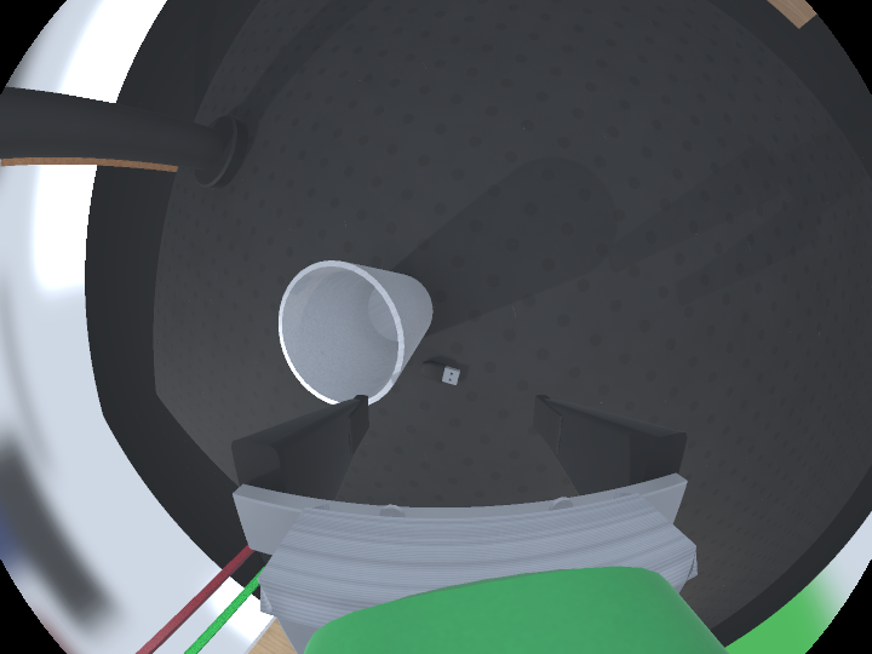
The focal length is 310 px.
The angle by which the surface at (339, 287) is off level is 82 degrees.
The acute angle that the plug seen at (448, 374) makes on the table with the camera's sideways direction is 12 degrees.
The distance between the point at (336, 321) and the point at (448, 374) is 9 centimetres.
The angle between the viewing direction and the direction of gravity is 20 degrees.
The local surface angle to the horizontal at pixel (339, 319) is 82 degrees.
